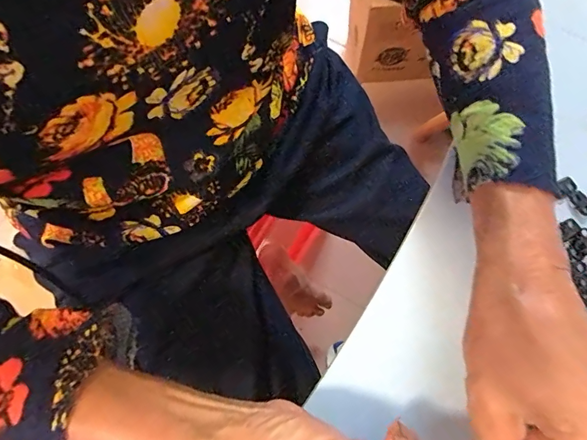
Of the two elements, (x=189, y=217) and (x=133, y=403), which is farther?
(x=189, y=217)

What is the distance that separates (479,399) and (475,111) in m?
0.151

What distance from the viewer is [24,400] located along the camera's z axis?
0.239 metres

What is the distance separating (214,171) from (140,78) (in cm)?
10.3

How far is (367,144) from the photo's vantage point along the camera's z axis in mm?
453

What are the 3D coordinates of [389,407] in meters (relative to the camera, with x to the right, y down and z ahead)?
(0.064, 0.121, 0.260)

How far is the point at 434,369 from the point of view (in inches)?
10.62

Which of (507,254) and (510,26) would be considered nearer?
(507,254)

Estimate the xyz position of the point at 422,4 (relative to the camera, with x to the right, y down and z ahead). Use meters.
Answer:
(0.085, -0.141, 0.250)

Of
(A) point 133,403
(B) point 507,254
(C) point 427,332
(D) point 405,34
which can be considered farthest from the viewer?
(D) point 405,34

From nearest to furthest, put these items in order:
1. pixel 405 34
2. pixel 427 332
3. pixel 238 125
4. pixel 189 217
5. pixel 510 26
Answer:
pixel 510 26, pixel 427 332, pixel 238 125, pixel 189 217, pixel 405 34

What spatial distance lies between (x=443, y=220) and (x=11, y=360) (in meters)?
0.290

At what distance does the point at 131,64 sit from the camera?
218 mm

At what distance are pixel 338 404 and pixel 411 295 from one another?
88 mm

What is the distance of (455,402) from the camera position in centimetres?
26.2

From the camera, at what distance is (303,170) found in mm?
458

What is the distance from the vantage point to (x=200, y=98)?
0.286 m

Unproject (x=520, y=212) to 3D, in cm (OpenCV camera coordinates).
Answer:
(11.4, -0.4, 19.2)

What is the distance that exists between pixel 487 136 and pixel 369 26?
0.829m

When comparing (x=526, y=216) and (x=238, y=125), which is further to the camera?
(x=238, y=125)

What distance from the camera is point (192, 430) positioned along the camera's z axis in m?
0.227

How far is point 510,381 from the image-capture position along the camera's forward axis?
0.175 meters

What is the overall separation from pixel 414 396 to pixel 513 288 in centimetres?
12.2
